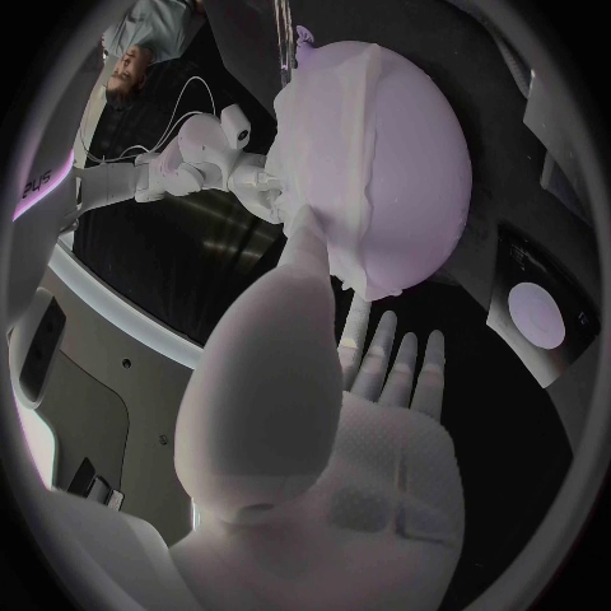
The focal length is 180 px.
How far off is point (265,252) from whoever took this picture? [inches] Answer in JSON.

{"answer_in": 51.8}

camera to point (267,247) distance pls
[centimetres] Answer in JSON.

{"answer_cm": 130.1}

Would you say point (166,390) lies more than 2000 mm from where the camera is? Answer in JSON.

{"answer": false}

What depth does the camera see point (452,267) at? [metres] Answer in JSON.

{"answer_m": 0.229}

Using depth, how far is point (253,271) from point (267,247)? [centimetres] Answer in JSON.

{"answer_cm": 20.8}

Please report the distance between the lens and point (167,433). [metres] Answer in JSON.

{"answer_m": 0.995}

